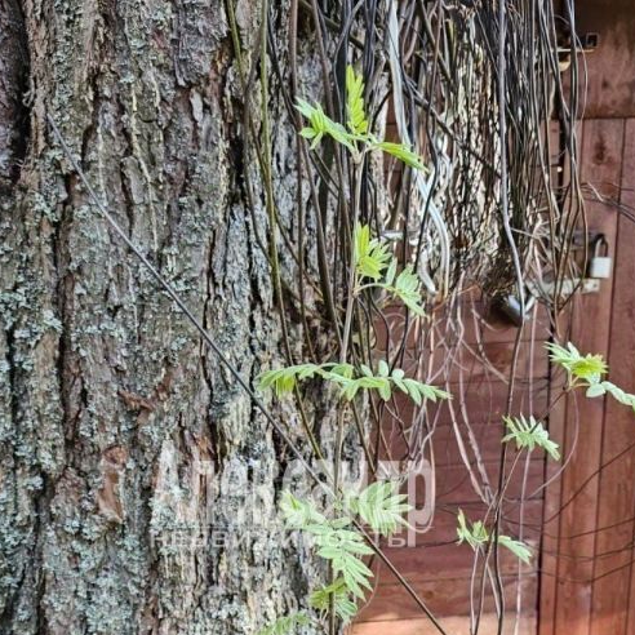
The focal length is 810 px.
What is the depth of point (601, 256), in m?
2.324
